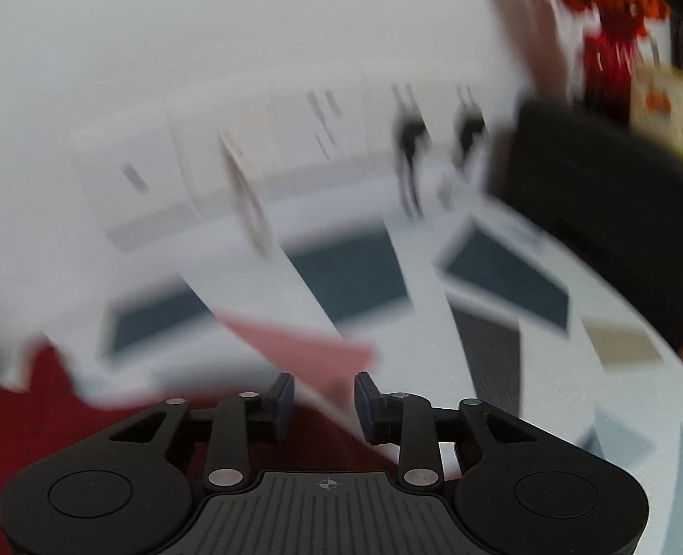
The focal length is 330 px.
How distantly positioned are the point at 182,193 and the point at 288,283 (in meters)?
0.122

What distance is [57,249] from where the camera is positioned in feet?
0.707

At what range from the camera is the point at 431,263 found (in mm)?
293

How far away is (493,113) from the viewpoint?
1.133ft

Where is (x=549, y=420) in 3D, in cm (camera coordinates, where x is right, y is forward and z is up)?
(13.5, 16.8, -8.7)

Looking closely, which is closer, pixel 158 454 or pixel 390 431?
pixel 158 454

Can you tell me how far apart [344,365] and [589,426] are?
178mm

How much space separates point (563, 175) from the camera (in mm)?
288

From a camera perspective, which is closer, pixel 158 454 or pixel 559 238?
pixel 158 454

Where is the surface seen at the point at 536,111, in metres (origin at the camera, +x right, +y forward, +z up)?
(0.214, 0.286, 0.184)

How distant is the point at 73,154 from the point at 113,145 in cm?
3.7

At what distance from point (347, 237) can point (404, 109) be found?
0.145 m

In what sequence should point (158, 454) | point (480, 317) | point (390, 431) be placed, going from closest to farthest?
point (158, 454)
point (390, 431)
point (480, 317)

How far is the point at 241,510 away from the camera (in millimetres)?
44

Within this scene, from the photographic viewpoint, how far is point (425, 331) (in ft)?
0.764

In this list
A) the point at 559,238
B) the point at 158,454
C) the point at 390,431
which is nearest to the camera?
the point at 158,454

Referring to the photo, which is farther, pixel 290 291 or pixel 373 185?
pixel 373 185

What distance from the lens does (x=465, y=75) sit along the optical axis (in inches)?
11.98

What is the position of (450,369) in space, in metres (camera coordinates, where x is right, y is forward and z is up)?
(0.072, 0.206, -0.059)

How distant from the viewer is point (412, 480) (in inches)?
2.12

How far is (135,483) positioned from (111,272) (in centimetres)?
27.9

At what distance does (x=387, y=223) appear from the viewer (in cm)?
34.9

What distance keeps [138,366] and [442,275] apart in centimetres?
25.9
